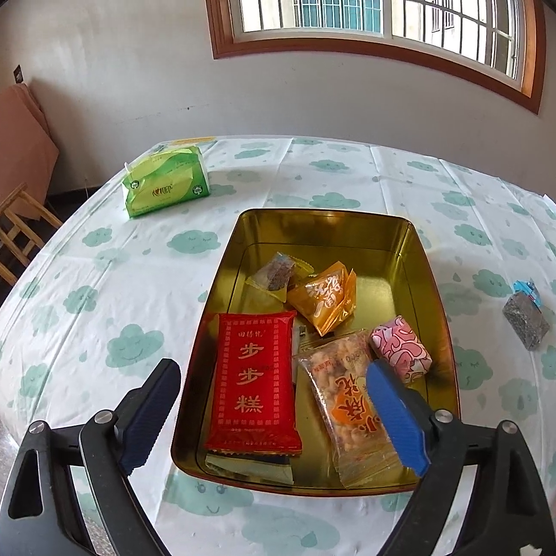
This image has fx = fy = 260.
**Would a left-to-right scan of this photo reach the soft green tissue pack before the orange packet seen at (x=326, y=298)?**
yes

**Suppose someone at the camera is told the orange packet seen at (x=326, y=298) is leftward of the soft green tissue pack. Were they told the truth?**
no

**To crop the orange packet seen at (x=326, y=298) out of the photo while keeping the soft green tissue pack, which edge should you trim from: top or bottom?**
bottom

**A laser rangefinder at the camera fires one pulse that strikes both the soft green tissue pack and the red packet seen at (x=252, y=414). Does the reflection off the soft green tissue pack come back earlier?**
no

